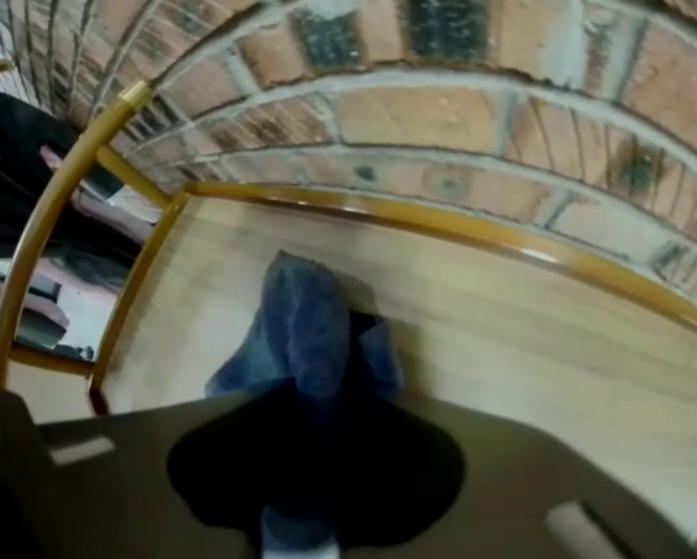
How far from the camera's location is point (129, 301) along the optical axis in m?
0.174

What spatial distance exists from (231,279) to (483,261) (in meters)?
0.166

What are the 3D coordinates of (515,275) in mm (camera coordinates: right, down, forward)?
(89, -2, 106)

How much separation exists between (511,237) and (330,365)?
110 millimetres

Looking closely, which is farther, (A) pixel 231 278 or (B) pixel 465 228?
(A) pixel 231 278

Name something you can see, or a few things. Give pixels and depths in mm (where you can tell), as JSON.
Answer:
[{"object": "brass rail", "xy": [69, 210]}, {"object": "blue cloth", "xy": [305, 326], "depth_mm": 100}]

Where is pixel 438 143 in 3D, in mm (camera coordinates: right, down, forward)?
(66, -95, 139)

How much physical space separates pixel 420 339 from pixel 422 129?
0.444 feet

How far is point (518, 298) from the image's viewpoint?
0.102 metres

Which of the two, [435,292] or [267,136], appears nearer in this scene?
[435,292]

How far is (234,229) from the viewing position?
16.9 cm

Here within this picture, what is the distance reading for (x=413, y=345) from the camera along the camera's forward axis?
0.108 metres

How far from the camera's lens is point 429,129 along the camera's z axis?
13.1 cm

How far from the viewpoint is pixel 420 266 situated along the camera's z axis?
0.120m

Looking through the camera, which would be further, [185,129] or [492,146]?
[185,129]

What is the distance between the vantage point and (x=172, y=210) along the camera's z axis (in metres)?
0.197

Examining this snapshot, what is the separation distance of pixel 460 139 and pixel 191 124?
281 millimetres

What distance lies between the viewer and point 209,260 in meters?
0.165
